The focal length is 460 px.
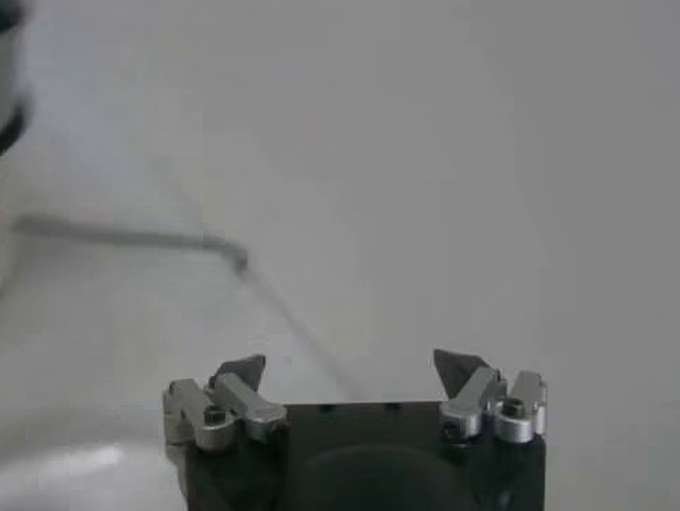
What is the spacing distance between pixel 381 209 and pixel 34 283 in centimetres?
32.9

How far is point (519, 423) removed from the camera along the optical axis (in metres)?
0.151

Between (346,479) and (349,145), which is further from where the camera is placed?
(349,145)

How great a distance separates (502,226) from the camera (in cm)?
36.0

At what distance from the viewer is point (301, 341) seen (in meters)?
0.494

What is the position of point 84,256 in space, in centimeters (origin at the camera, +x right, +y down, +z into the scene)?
(-26.6, 0.2, 47.3)

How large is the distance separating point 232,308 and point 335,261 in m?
0.136

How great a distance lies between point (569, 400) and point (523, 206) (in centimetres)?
15.5

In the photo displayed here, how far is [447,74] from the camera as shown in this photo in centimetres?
36.2

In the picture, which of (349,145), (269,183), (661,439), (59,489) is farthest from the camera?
(269,183)

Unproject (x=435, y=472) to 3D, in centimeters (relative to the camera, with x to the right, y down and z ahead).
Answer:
(2.9, 6.5, 13.6)

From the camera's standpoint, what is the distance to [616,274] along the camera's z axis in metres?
0.328

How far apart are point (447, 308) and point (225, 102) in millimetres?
317

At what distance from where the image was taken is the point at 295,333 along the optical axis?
0.497 metres

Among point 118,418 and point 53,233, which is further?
point 53,233

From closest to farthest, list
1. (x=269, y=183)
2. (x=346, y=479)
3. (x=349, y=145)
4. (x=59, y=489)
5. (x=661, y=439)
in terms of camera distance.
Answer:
(x=346, y=479), (x=59, y=489), (x=661, y=439), (x=349, y=145), (x=269, y=183)

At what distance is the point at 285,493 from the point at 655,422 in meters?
0.317

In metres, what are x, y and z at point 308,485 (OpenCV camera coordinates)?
(-0.009, 0.067, 0.132)

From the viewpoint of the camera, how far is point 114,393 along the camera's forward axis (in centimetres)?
36.8

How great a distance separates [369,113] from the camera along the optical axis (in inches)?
15.85

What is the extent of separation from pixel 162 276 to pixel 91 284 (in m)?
0.072

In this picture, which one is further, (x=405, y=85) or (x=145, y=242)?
(x=145, y=242)

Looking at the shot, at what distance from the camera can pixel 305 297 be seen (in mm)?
483
